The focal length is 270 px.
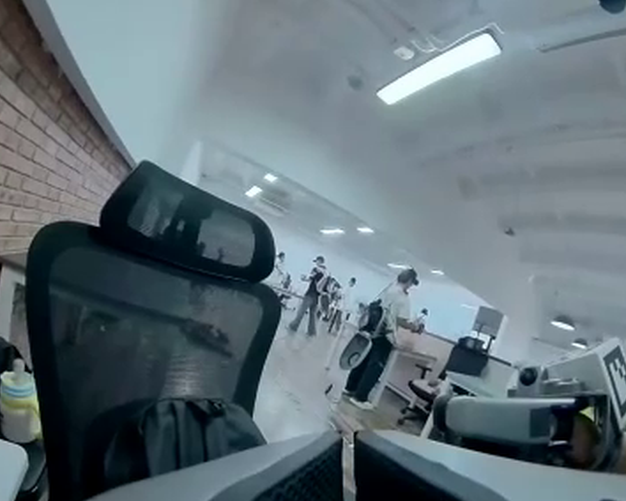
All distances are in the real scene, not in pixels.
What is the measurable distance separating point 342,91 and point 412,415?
354.7cm

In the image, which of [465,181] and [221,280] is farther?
[465,181]

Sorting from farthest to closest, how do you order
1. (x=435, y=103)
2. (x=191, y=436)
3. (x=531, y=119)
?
(x=435, y=103) > (x=531, y=119) > (x=191, y=436)

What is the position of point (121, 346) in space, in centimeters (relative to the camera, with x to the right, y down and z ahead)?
(-34.0, 15.2, 39.9)

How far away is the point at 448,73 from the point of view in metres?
1.664

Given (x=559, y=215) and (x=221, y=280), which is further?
(x=559, y=215)

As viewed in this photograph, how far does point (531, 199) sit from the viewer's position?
310.3 cm

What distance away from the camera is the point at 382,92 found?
7.181 ft

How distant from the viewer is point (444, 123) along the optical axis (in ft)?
9.379

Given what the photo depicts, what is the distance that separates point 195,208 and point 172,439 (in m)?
0.423

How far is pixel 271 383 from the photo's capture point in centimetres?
244.0

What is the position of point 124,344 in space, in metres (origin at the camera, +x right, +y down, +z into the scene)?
(-0.336, 0.150, 0.405)

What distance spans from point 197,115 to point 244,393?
2.885m

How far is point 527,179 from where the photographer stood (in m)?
2.877

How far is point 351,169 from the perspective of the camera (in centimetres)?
339.9

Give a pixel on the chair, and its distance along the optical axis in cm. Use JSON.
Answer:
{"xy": [158, 321], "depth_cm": 46.1}

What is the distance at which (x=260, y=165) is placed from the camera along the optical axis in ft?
9.815

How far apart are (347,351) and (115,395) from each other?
230.3 centimetres

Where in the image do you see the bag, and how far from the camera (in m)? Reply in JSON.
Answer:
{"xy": [181, 434], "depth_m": 0.298}
